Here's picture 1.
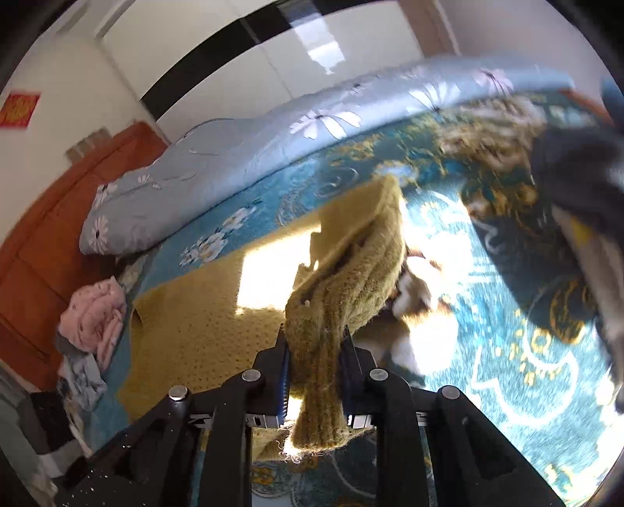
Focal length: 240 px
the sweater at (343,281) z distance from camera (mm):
134
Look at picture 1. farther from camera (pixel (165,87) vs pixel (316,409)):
pixel (165,87)
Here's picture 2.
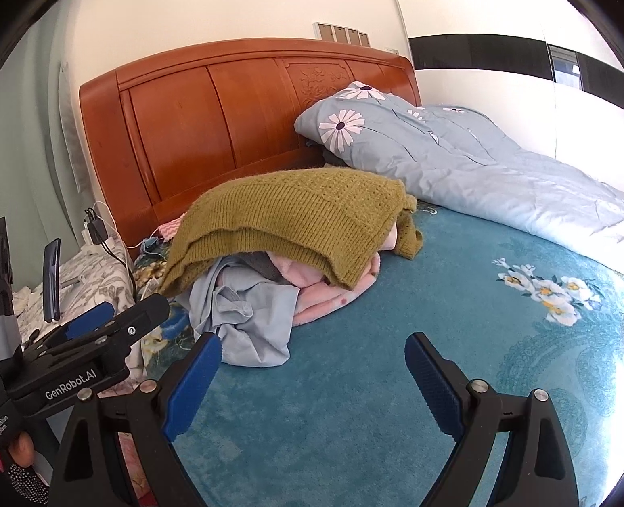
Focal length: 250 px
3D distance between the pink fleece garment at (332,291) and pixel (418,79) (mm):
1954
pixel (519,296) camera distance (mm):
270
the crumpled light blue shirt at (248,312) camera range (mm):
281
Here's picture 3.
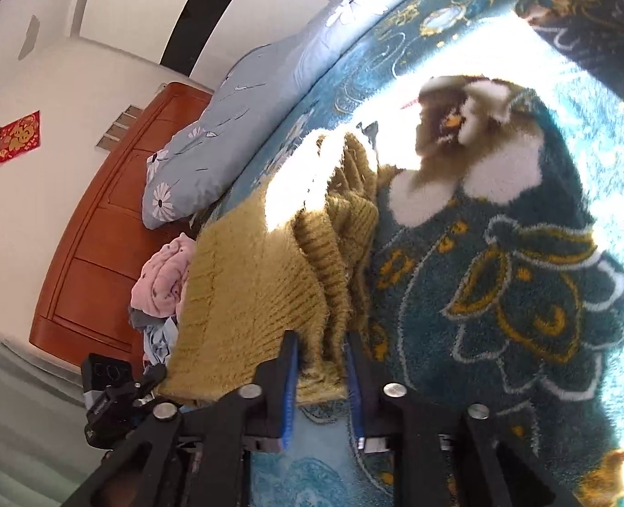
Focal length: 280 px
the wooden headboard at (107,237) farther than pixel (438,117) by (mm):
814
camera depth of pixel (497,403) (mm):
78
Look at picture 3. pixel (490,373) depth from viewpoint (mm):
86
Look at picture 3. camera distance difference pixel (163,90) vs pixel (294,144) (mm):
987
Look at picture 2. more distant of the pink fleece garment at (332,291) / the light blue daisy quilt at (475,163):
light blue daisy quilt
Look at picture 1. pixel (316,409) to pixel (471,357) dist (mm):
118
